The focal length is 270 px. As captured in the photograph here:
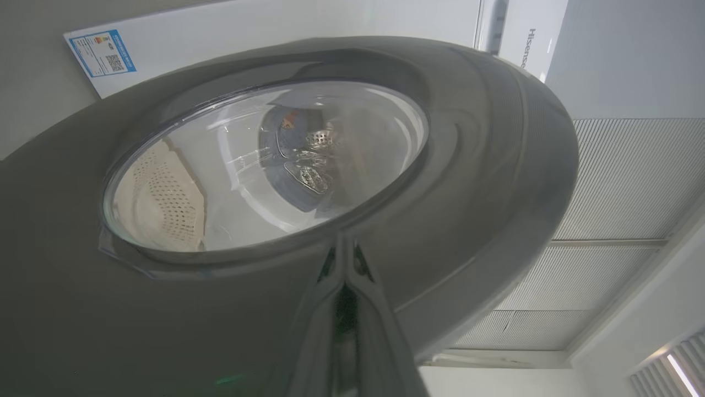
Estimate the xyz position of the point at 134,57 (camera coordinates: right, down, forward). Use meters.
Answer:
(-0.380, -0.234, 0.450)

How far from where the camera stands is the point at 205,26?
407 millimetres

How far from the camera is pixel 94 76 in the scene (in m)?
0.477

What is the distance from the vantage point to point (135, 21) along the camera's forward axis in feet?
1.346

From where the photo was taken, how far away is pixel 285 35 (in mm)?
401

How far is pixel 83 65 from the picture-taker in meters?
0.463

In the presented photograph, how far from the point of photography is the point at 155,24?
411 millimetres

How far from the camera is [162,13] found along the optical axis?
1.312 ft

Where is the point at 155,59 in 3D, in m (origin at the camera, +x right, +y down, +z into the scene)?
(-0.342, -0.230, 0.450)

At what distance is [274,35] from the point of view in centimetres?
40.2

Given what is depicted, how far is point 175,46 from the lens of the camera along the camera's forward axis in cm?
43.2

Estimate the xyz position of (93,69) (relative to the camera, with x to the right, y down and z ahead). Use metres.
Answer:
(-0.478, -0.226, 0.469)
